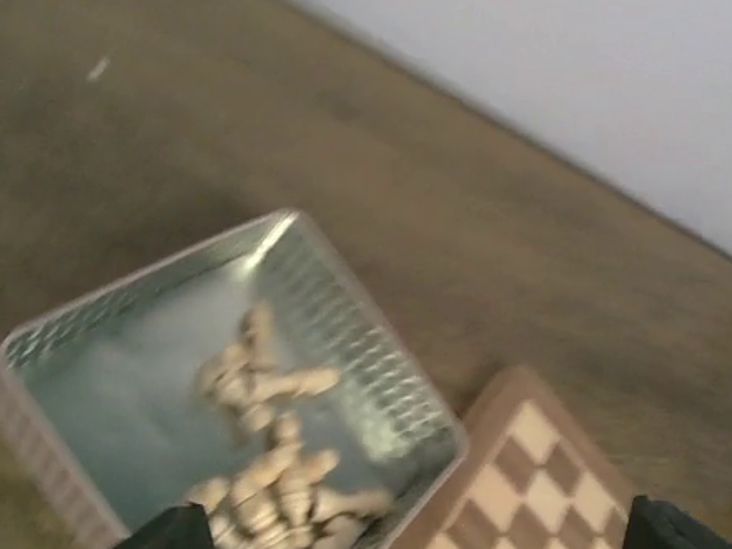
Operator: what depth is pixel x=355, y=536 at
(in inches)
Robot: 13 inches
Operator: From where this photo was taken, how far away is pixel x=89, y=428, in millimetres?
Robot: 308 millimetres
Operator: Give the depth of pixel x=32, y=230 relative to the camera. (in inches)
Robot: 13 inches
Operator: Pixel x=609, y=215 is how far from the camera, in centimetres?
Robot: 66 centimetres
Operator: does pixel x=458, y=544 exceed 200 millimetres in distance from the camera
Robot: yes
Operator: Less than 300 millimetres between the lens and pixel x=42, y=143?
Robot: no
